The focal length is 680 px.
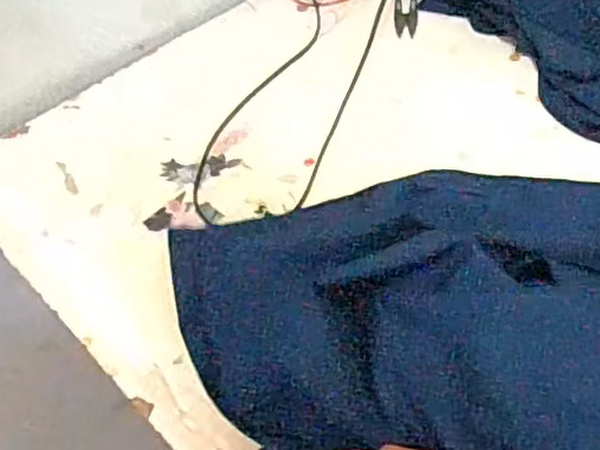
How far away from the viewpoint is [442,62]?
61.0 centimetres

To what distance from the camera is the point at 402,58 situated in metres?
0.62

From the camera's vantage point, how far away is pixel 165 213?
55.3 cm

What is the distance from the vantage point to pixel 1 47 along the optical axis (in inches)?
22.60

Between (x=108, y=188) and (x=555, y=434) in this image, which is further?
(x=108, y=188)

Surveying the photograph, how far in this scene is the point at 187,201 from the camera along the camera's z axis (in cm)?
55.5

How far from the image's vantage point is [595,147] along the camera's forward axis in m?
0.53

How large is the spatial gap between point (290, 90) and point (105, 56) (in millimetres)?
168

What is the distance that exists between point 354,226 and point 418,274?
0.214 feet

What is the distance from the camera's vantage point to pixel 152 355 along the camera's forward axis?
0.49 metres

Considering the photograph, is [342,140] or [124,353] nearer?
[124,353]

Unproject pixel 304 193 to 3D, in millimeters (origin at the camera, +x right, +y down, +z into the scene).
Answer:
(6, -25, 545)

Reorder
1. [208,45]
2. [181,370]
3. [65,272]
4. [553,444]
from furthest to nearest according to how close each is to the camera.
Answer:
[208,45] → [65,272] → [181,370] → [553,444]

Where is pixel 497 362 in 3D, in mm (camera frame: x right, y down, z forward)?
(117, 82, 394)

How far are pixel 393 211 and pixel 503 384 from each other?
14.4 cm

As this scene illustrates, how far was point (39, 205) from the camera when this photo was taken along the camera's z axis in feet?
1.86

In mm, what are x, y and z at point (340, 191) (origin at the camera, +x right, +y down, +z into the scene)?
(33, -27, 541)

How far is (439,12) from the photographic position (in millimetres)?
648

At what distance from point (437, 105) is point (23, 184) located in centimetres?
33.7

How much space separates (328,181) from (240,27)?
0.21 m

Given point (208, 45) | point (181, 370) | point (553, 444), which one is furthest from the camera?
point (208, 45)

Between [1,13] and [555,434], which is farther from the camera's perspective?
[1,13]

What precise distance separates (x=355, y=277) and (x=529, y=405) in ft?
0.42
